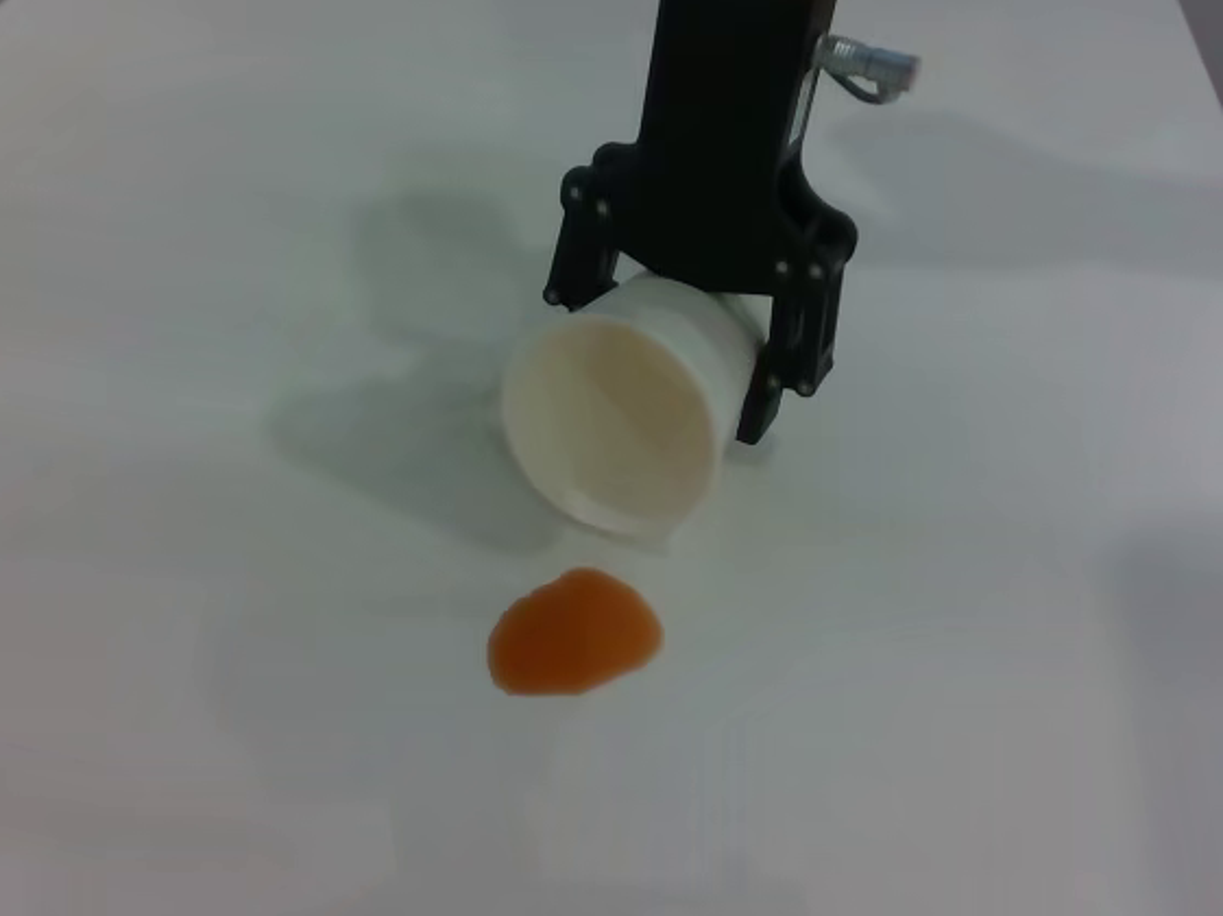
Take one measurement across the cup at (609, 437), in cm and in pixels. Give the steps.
Actual size ≈ 8.1 cm
Opposite edges: (585, 527), (653, 278)
Apparent size = sqrt((653 - 585)^2 + (527 - 278)^2) = 258 px
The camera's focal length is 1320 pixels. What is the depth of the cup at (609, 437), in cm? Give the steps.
Depth = focal length * actual size / apparent size = 1320 * 8.1 / 258 = 41.4 cm
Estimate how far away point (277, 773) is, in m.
0.35
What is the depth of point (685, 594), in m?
0.40
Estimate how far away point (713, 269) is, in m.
0.39
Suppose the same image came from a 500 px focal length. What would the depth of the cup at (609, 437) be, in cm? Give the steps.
Depth = focal length * actual size / apparent size = 500 * 8.1 / 258 = 15.7 cm
